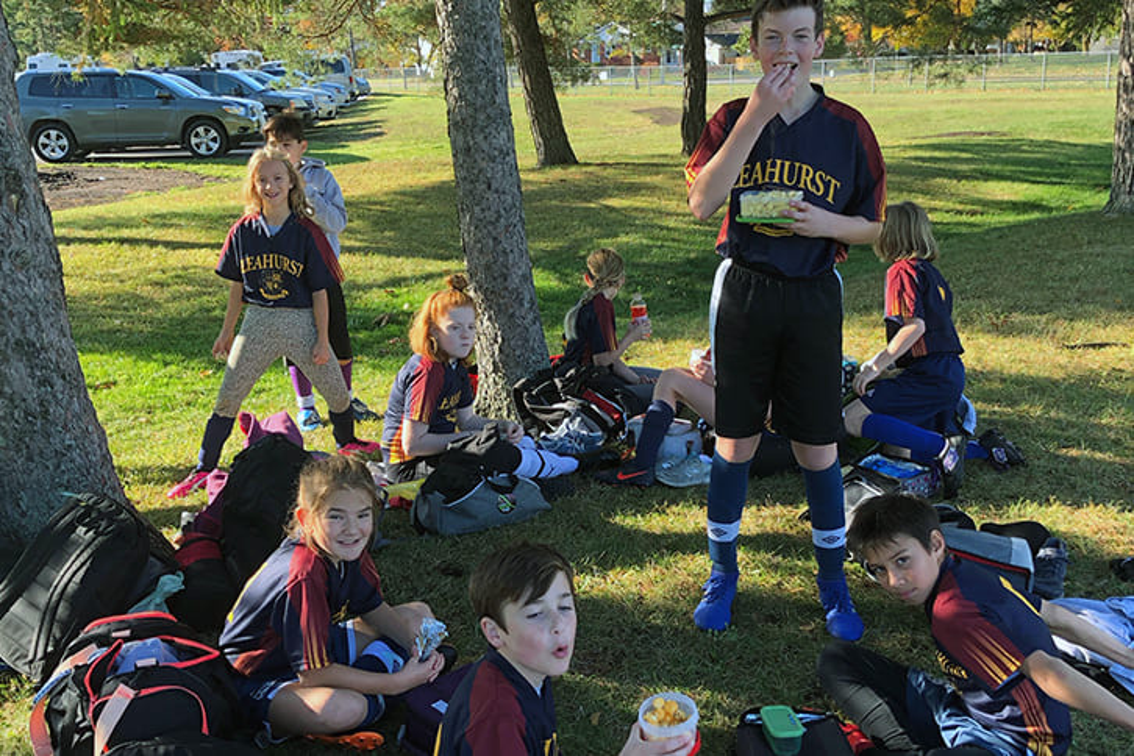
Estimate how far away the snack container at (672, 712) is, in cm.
226.0
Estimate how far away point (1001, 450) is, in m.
4.812
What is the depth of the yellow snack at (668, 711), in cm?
232.0
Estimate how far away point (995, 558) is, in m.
3.498
